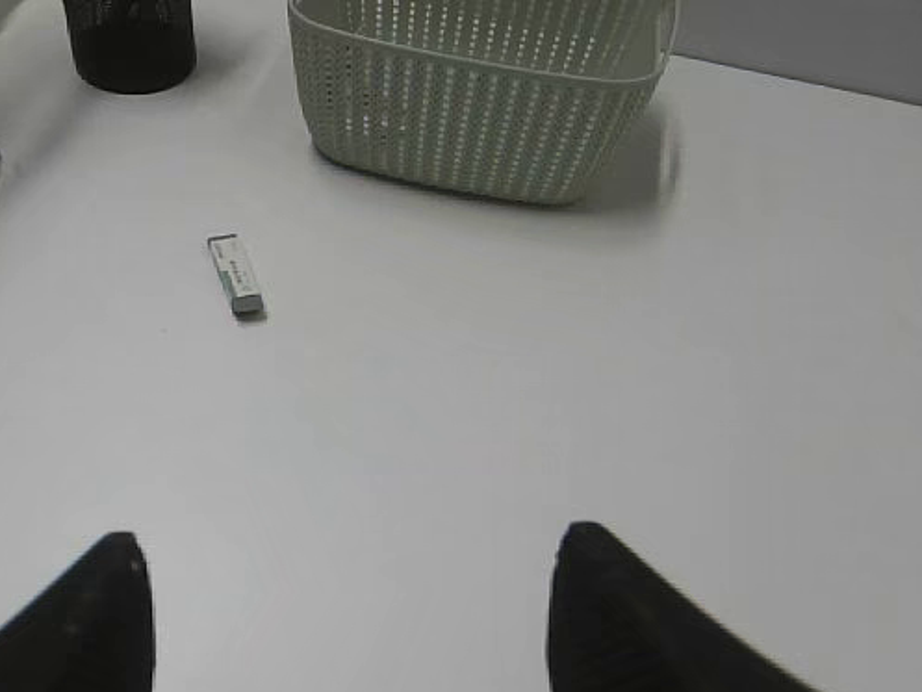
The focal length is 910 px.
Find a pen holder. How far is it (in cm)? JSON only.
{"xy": [130, 45], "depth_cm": 55.8}
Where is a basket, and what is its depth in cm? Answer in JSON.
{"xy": [509, 101], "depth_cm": 47.1}
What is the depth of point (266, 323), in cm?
46.0
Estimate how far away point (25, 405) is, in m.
0.417
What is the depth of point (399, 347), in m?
0.457
